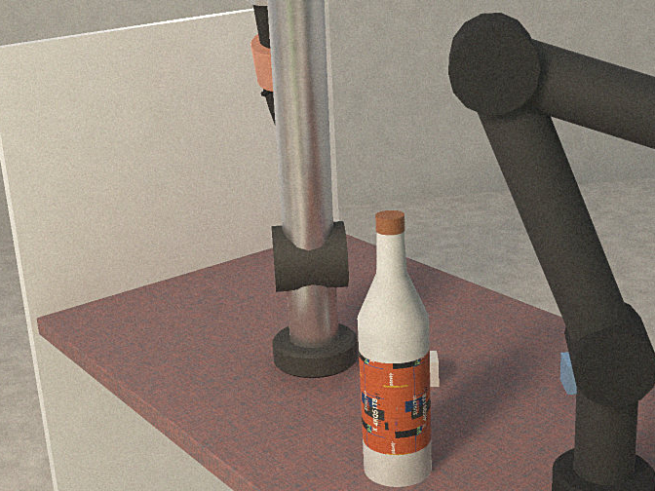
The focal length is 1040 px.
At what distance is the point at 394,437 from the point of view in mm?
1118

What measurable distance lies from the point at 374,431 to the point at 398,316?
0.139 m

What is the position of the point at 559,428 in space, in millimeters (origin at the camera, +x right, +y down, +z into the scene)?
(275, 216, 1240)

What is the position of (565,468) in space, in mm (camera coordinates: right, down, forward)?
(249, 233, 1097)

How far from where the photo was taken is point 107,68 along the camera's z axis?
159.6cm

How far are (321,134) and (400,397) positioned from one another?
35.7 centimetres

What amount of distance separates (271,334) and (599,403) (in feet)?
2.018

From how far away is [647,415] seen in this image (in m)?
1.259

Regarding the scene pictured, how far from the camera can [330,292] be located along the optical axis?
1.383 metres

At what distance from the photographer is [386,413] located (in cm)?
111.0

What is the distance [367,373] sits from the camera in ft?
3.633

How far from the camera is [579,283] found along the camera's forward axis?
99.2cm

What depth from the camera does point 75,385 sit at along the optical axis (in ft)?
5.574

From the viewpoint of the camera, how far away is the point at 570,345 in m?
1.043

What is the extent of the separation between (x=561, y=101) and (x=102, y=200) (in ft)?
2.992

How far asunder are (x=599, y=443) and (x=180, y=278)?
0.890 m

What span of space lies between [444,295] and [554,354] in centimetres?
25.2

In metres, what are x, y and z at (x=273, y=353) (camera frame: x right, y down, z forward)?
(-0.074, 0.148, 1.425)
